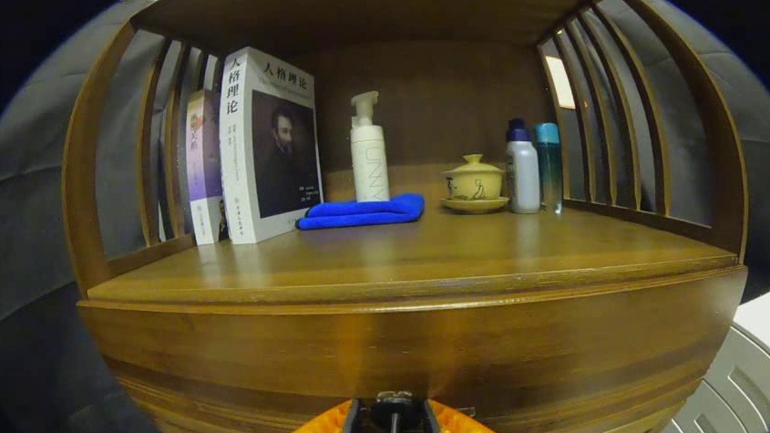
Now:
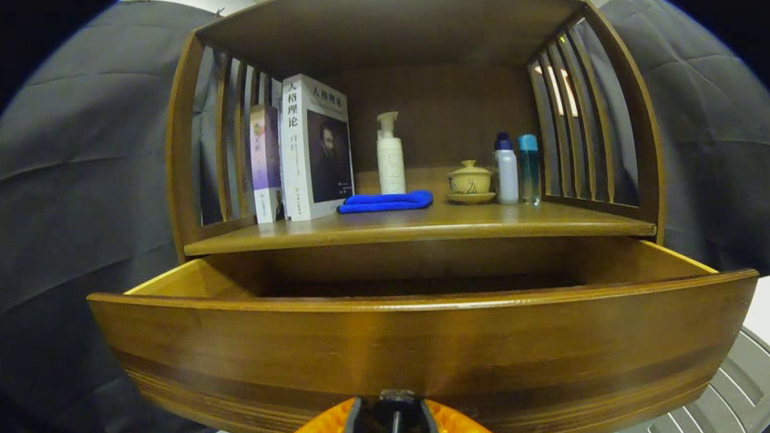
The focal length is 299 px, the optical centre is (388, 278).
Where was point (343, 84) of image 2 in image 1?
[310, 63]
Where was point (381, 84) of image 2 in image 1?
[358, 63]
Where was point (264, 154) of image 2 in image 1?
[201, 153]
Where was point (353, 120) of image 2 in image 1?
[321, 106]
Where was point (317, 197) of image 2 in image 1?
[265, 209]
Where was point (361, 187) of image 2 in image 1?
[332, 191]
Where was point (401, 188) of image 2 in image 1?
[383, 192]
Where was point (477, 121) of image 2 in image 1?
[479, 107]
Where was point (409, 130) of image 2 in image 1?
[393, 117]
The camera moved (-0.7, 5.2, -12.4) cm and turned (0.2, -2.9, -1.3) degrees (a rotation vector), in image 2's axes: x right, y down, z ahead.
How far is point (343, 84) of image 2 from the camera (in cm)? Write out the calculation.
In image 1: (310, 63)
Lens distortion: too large to triangulate
Depth ≈ 51.1 cm
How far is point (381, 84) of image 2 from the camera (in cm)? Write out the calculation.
In image 1: (358, 63)
Lens distortion: too large to triangulate
Depth ≈ 50.4 cm
